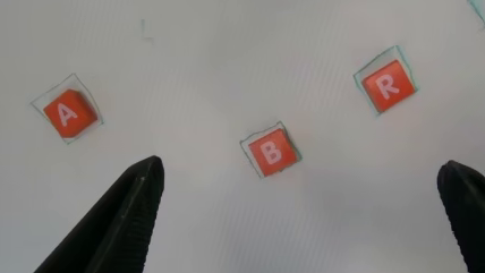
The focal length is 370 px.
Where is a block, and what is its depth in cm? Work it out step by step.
Pixel: (70, 113)
Endpoints: (53, 126), (87, 101)
Size in the image = sqrt((87 - 53)**2 + (126 - 101)**2) = 42 px
True size ~ 3.5 cm
Depth = focal length * true size / size in the image = 370 * 3.5 / 42 = 30.8 cm
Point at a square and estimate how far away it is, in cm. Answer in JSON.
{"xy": [272, 153], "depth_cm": 29.7}
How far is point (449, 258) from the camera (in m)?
0.31
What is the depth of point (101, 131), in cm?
32.0
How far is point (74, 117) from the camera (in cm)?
30.6
